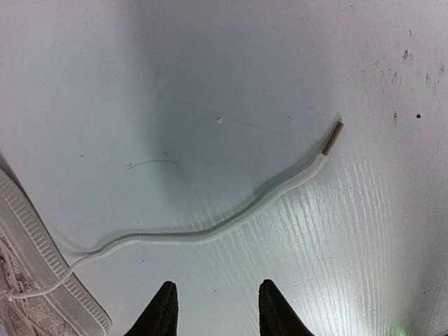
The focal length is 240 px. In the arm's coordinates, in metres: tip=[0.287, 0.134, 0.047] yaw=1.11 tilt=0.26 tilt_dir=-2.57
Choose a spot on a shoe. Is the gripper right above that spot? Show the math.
Shoe: pixel (33, 264)
Spot straight below the gripper: (242, 227)
Gap right in the picture ≈ -0.187 m
Gap up in the picture ≈ -0.059 m
Picture right, in the arm's axes = (cos(yaw), sin(yaw)) = (cos(1.11), sin(1.11)) = (0.445, 0.896)
Picture up, in the arm's axes = (-sin(yaw), cos(yaw)) = (-0.896, 0.445)
Move = gap right × picture right + gap up × picture up = -0.187 × (0.445, 0.896) + (-0.059) × (-0.896, 0.445) = (-0.030, -0.194) m
Goal = tip + move = (0.287, 0.134) + (-0.030, -0.194) = (0.257, -0.060) m
Length of the move = √((-0.030)² + (-0.194)²) = 0.196 m
Lined up (within 0.02 m)? 0.196 ≥ 0.02, so no
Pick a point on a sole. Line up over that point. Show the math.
Sole: pixel (30, 241)
Spot straight below the gripper: (242, 227)
Gap right in the picture ≈ -0.191 m
Gap up in the picture ≈ -0.040 m
Picture right, in the arm's axes = (cos(yaw), sin(yaw)) = (cos(1.11), sin(1.11)) = (0.445, 0.896)
Picture up, in the arm's axes = (-sin(yaw), cos(yaw)) = (-0.896, 0.445)
Move = gap right × picture right + gap up × picture up = -0.191 × (0.445, 0.896) + (-0.040) × (-0.896, 0.445) = (-0.049, -0.189) m
Goal = tip + move = (0.287, 0.134) + (-0.049, -0.189) = (0.238, -0.055) m
Length of the move = √((-0.049)² + (-0.189)²) = 0.195 m
Lined up already (within 0.02 m)? 0.195 ≥ 0.02, so no
